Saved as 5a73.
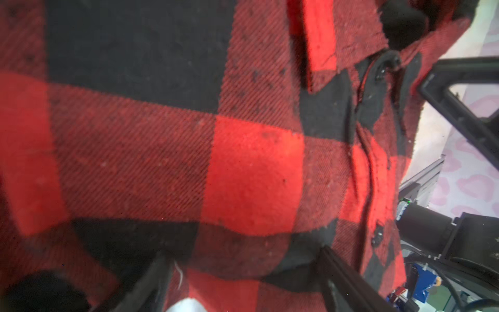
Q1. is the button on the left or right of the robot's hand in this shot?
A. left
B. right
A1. B

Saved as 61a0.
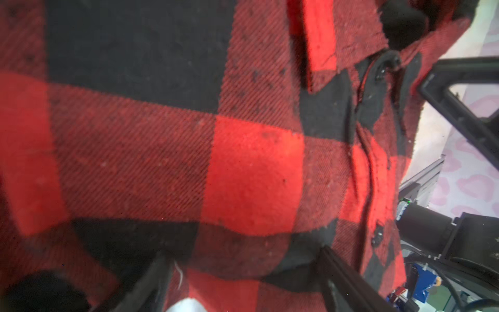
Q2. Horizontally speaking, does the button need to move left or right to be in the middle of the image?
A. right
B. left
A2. B

